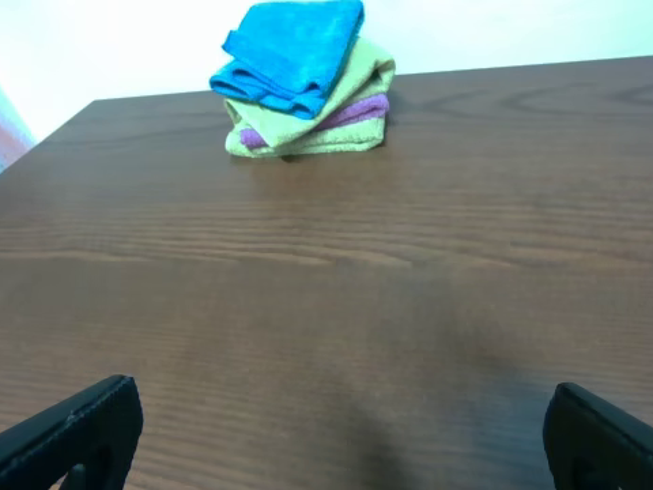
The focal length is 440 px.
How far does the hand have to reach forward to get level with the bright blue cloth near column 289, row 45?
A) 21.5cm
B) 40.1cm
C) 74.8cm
B
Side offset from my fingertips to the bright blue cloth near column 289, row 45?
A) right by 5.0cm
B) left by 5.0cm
B
